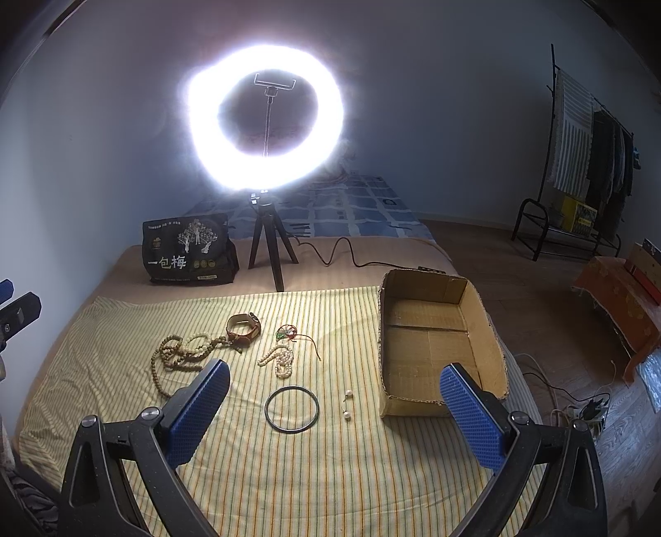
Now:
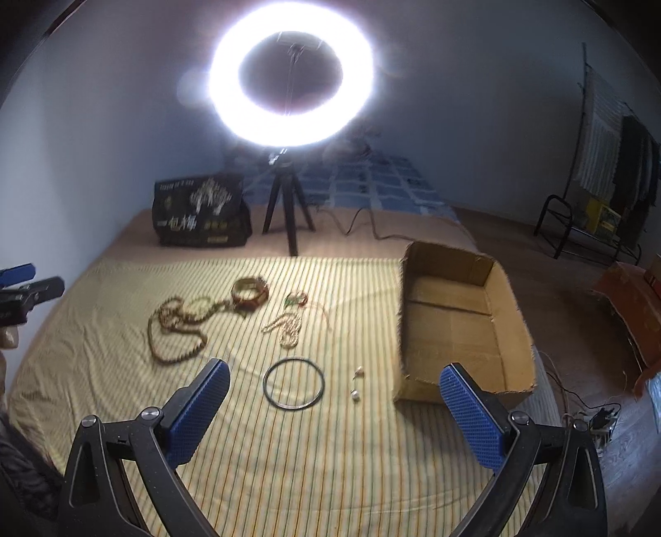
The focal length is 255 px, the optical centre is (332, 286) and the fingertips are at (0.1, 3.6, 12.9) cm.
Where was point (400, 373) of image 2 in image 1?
[384, 392]
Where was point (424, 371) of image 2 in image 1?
[404, 390]
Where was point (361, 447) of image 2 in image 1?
[356, 459]
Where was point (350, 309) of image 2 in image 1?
[336, 338]
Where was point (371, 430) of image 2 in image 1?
[364, 444]
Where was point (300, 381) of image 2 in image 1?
[297, 407]
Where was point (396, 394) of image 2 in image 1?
[382, 411]
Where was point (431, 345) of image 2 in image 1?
[411, 364]
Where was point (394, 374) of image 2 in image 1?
[380, 394]
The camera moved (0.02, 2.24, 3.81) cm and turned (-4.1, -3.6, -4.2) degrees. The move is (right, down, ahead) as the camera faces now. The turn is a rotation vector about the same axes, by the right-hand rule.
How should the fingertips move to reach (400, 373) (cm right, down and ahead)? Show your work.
Match in image 1: (384, 392)
Lens distortion: small
With the camera's turn undone = (384, 392) rotated by (4.1, 3.6, 4.2) degrees = (392, 376)
Shift in x = 392 - 400 = -8 px, too small to triangulate
Estimated depth ≈ 22.9 cm
Right of the camera ≈ 6.5 cm
Down from the camera ≈ 8.3 cm
From the fingertips = (right, down, depth) - fingertips = (6.5, 8.3, 22.9) - (0.1, 3.6, 12.9) = (6.4, 4.7, 10.0) cm
Between the fingers? no
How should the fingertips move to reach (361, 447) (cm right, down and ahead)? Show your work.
Match in image 1: (356, 459)
Lens distortion: too large to triangulate
Estimated depth ≈ 22.1 cm
Right of the camera ≈ 2.9 cm
Down from the camera ≈ 16.4 cm
From the fingertips = (right, down, depth) - fingertips = (2.9, 16.4, 22.1) - (0.1, 3.6, 12.9) = (2.8, 12.8, 9.2) cm
Between the fingers? no
